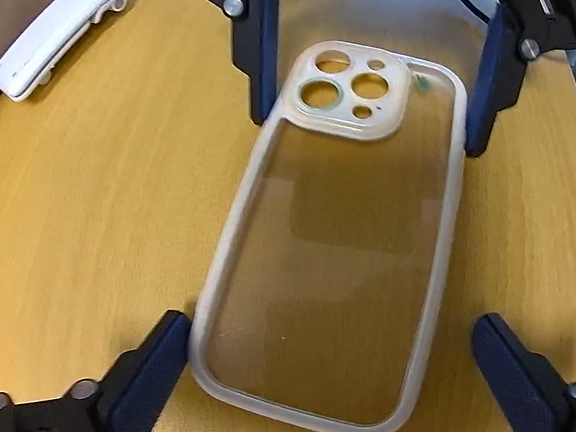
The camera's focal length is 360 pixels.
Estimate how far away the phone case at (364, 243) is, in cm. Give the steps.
Real size: about 8.3 cm
Opposite edges: (232, 209), (447, 265)
Apparent size = sqrt((447 - 232)^2 + (265 - 209)^2) = 222 px
Depth = focal length * real size / apparent size = 360 * 8.3 / 222 = 13.5 cm
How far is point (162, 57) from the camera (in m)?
0.165
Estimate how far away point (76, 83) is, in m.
0.162
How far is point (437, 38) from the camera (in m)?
0.170
